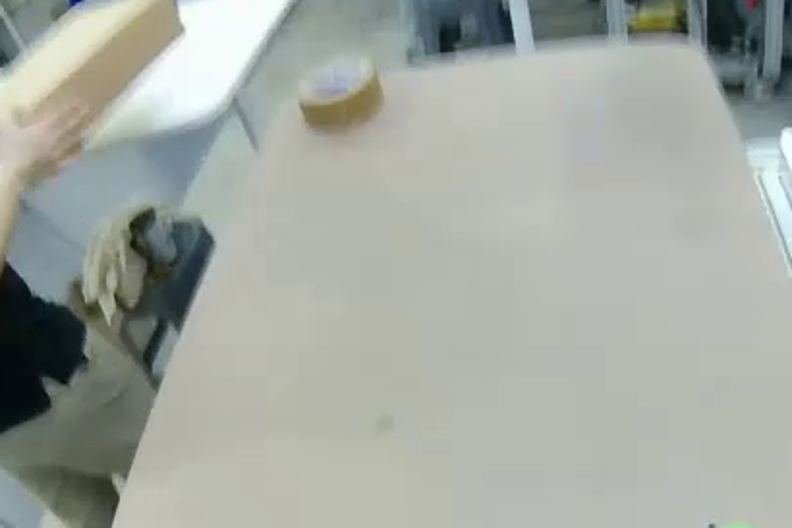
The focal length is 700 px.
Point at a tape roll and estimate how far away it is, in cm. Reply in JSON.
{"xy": [339, 95], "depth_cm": 84.4}
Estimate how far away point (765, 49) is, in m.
2.154
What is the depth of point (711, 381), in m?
0.533
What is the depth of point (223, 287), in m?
0.724
